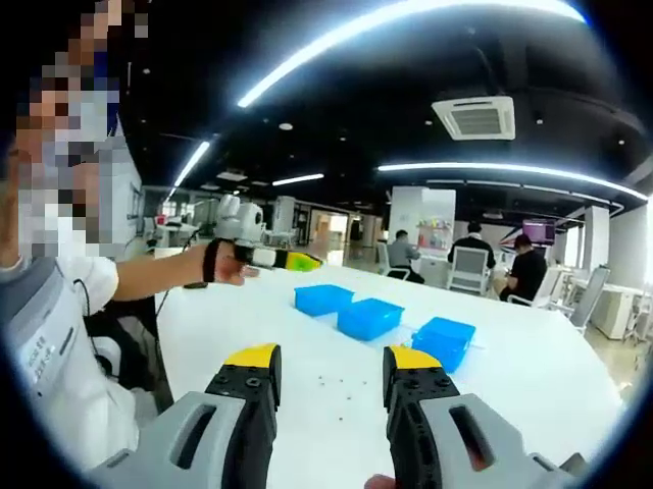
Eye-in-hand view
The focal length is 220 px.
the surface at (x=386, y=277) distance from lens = 1.27 metres
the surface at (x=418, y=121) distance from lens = 2.43 metres
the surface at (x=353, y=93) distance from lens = 2.12 metres
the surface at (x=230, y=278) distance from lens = 0.36 metres
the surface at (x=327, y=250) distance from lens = 4.78 metres
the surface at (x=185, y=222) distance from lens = 4.95 metres
